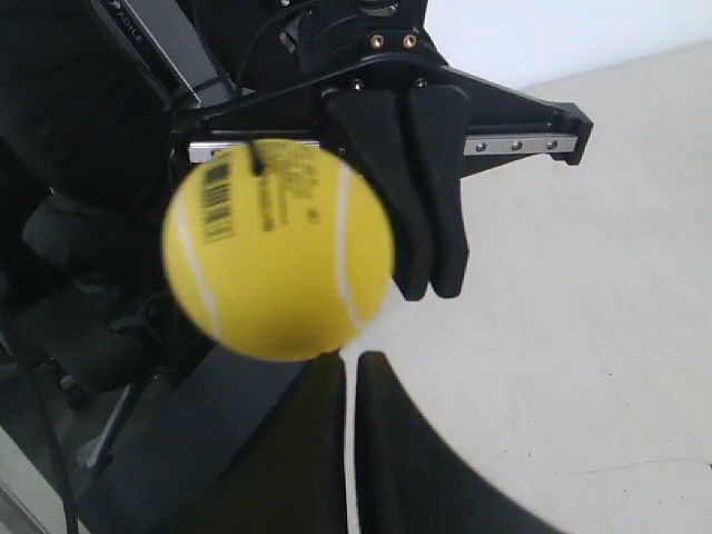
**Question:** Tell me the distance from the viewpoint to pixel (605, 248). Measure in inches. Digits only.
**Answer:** 19.7

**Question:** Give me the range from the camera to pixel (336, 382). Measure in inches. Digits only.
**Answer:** 3.9

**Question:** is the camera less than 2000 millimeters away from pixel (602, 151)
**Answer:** Yes.

